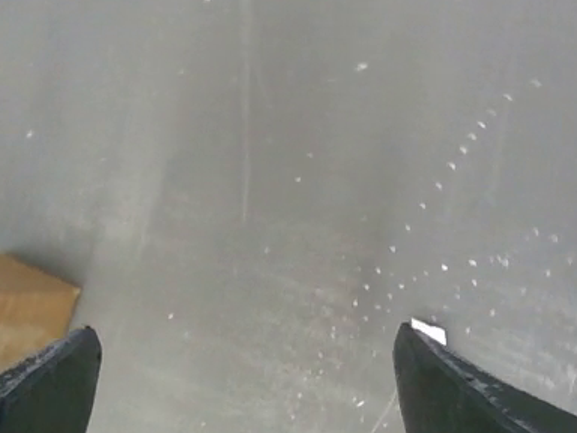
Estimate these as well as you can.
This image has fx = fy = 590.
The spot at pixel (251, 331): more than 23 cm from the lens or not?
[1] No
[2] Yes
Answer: [2]
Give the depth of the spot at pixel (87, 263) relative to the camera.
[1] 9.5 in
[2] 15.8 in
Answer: [2]
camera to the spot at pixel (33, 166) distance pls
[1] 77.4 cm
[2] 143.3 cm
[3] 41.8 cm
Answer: [3]
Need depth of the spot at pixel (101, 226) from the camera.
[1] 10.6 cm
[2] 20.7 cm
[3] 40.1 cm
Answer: [3]
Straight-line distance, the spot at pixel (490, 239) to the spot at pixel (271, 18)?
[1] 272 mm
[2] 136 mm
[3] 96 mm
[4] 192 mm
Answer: [4]
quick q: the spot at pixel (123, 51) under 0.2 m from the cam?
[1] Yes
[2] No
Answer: [2]
